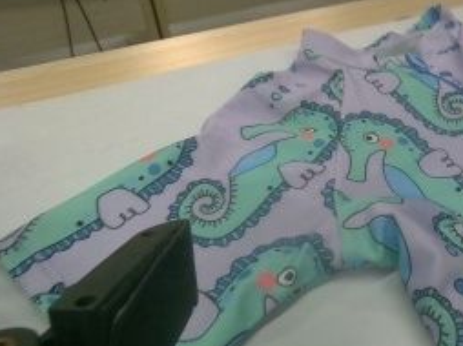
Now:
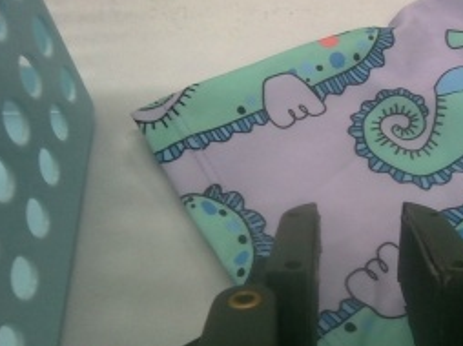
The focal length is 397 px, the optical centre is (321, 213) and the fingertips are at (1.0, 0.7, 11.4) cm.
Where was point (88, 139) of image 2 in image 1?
out of view
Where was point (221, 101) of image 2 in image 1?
[62, 221]
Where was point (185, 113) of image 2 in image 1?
[32, 237]
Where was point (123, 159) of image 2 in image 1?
out of view
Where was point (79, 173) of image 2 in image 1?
out of view
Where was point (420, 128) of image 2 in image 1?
[220, 202]
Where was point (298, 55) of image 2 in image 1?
[124, 173]
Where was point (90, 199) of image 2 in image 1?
out of view
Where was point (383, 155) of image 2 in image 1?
[193, 230]
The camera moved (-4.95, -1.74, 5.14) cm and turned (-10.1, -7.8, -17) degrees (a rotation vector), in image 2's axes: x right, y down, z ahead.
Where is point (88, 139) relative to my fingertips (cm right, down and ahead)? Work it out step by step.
Same point in image 1: out of view, so can't triangulate
Depth by eye ≈ 12.9 cm
Right of the camera = (x - centre x) * depth / focal length = (88 - 321) * 12.9 / 397 = -7.6 cm
Down from the camera = (y - centre y) * depth / focal length = (139 - 213) * 12.9 / 397 = -2.4 cm
Offset = (right, down, depth) - fingertips = (-7.6, -2.4, 12.9) - (1.0, 0.7, 11.4) = (-8.6, -3.1, 1.5) cm
Between the fingers? no
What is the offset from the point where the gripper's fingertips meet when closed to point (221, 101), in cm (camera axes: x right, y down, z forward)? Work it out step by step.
Same point in image 1: (62, 221)
Lens distortion: small
Corrected for the turn = (62, 221) rotated by (10.1, 7.8, 17) degrees = (145, 88)
Disparity in x = 145 - 221 = -76 px
Pixels from centre = 145 - 321 = -176 px
Depth = (focal length * move right - pixels from centre * move ahead) / disparity = (397 * (-4.95) - (-176) * 5.14) / (-76) = (-1965.15 - (-904.64)) / (-76) = -1060.51 / (-76) = 14.0 cm
Right of the camera = (x - centre x) * depth / focal length = (221 - 321) * 14.0 / 397 = -3.5 cm
Down from the camera = (y - centre y) * depth / focal length = (101 - 213) * 14.0 / 397 = -3.9 cm
Offset = (right, down, depth) - fingertips = (-3.5, -3.9, 14.0) - (1.0, 0.7, 11.4) = (-4.5, -4.6, 2.6) cm
Between the fingers? no
